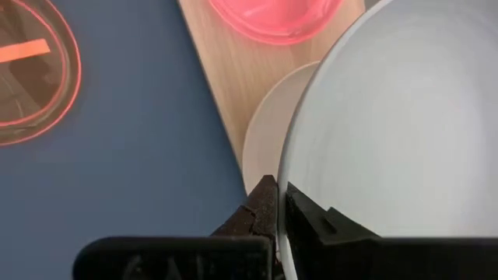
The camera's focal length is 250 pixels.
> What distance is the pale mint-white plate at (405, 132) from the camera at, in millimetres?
It's about 140 mm away.
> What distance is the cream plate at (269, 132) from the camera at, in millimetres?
It's about 271 mm away.
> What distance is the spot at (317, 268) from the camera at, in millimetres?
It's about 61 mm away.
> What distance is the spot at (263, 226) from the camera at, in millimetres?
It's about 65 mm away.
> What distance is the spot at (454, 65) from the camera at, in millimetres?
It's about 136 mm away.
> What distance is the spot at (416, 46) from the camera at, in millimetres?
It's about 127 mm away.
